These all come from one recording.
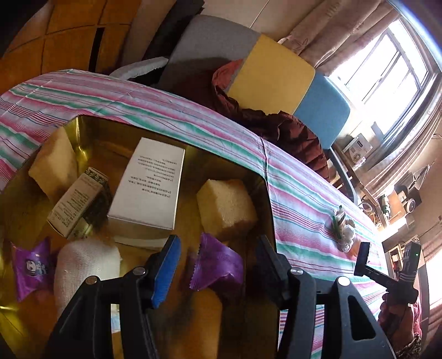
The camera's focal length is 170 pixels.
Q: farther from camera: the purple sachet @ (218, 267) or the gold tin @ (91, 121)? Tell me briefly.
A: It would be the gold tin.
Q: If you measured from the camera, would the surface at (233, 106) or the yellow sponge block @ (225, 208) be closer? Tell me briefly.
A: Closer: the yellow sponge block @ (225, 208)
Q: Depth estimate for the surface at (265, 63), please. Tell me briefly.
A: It's 68.0 centimeters away.
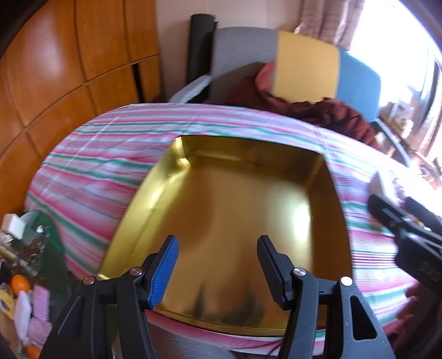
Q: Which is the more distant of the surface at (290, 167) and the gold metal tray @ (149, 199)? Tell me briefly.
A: The surface at (290, 167), I'd say.
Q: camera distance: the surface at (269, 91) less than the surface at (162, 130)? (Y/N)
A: N
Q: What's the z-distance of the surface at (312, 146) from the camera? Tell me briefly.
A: 39.1 centimeters from the camera.
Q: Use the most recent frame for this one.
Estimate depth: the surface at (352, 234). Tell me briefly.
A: Around 22.7 centimeters.
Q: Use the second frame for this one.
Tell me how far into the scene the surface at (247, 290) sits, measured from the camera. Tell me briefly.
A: Maybe 18.8 centimeters.
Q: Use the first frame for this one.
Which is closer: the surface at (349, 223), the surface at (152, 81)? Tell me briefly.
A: The closer one is the surface at (349, 223).
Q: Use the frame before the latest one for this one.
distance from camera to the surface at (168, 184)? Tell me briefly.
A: I'd say 14.1 centimeters.
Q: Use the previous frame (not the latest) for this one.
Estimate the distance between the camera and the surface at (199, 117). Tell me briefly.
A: I'd say 35.0 centimeters.
